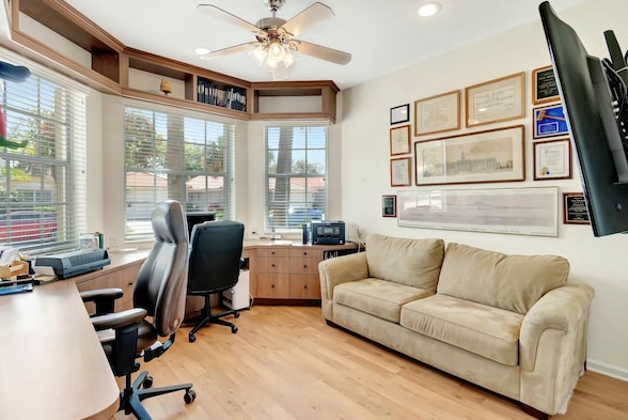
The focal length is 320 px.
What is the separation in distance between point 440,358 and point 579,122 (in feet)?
6.62

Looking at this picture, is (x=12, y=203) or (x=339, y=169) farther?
(x=339, y=169)

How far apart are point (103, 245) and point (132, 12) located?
1.96 m

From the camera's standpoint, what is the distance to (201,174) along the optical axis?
3.88 metres

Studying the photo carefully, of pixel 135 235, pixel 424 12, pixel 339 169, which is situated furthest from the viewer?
pixel 339 169

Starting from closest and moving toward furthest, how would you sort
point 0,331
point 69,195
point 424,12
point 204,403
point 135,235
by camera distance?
point 0,331 → point 204,403 → point 424,12 → point 69,195 → point 135,235

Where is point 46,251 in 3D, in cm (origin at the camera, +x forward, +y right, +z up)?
(263, -217, -33)

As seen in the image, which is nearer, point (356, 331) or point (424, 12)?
point (424, 12)

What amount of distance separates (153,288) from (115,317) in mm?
465

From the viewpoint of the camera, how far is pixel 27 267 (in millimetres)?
2097

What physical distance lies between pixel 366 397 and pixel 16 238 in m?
2.76

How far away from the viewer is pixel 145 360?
1690 mm

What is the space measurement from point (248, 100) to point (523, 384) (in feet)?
12.6

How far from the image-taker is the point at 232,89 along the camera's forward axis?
12.9 ft

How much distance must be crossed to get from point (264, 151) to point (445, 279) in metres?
2.66

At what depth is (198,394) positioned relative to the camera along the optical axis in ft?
6.89

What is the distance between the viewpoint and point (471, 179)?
2939 millimetres

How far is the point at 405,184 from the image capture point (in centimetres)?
348

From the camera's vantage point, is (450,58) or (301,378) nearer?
(301,378)

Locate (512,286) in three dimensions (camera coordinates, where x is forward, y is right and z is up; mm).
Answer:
(2342, 1457, -562)

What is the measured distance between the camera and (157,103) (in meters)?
3.41

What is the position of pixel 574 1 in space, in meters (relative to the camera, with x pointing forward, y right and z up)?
(2.28, 1.90, 1.52)

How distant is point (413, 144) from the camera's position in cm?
338
